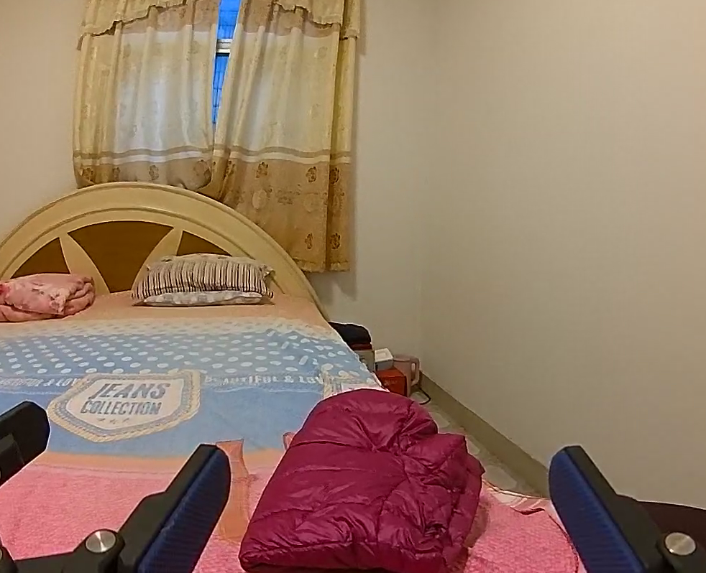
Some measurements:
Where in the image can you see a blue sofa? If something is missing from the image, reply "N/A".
N/A
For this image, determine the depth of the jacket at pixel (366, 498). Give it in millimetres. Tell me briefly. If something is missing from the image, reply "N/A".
331mm from the camera.
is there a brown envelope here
No
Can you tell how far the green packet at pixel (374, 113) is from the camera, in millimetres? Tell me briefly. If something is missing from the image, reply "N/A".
N/A
